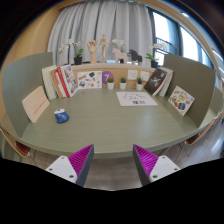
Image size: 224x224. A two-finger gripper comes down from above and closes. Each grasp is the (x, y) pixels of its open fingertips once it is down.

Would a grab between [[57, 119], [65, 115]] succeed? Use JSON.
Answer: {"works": false, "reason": "too_narrow"}

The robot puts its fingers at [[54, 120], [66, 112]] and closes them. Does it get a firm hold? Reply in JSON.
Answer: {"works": true}

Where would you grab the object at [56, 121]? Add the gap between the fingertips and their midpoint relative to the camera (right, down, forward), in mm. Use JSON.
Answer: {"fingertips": [[54, 119], [68, 113]], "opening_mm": 83, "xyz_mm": [-257, 25, 393]}

